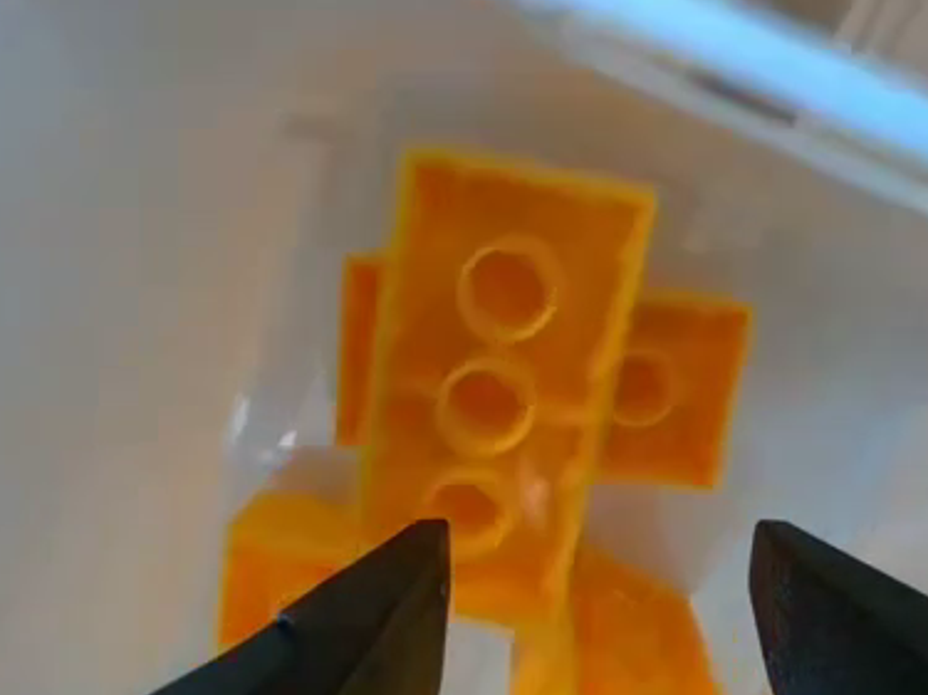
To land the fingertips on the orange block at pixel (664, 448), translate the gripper 0.011 metres right, 0.003 metres up and 0.034 metres forward.
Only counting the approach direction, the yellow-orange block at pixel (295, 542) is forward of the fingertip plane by 0.031 metres.
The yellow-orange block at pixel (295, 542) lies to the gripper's left.
